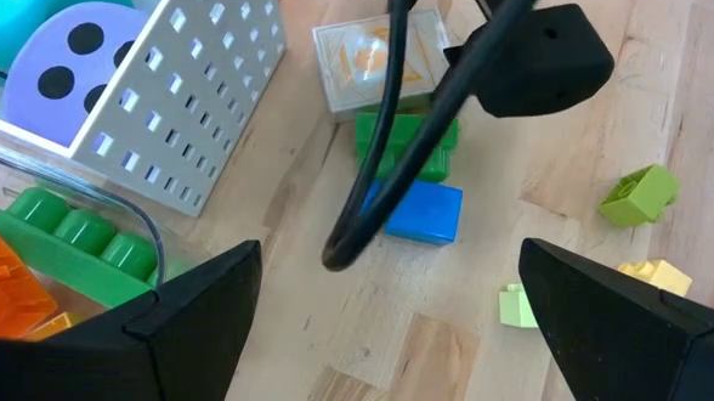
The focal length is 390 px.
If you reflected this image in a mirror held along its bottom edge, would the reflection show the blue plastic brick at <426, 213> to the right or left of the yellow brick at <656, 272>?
left

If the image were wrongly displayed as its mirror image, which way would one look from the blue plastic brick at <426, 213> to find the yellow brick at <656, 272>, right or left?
left

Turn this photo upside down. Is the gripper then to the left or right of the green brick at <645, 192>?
right

